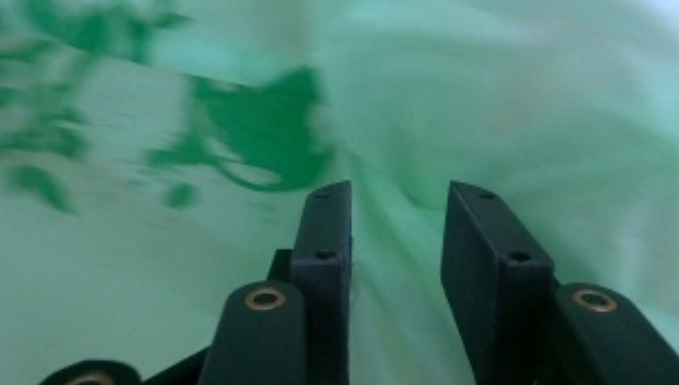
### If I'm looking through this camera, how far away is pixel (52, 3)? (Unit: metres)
~0.199 metres.

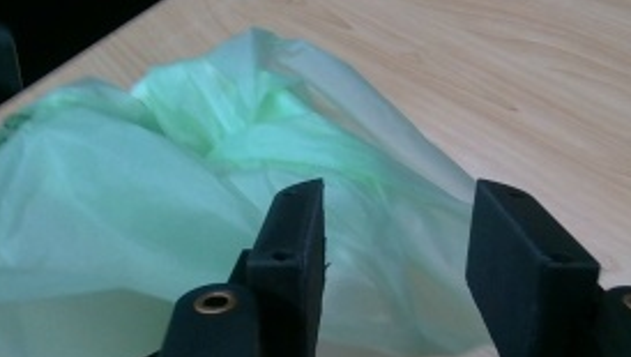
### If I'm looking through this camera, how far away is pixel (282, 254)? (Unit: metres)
~0.076 metres.

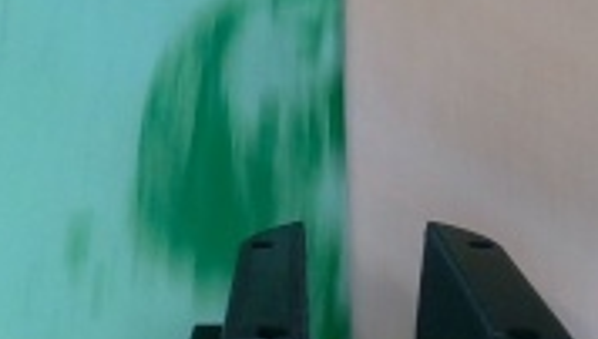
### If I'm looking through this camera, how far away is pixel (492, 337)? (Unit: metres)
~0.074 metres.

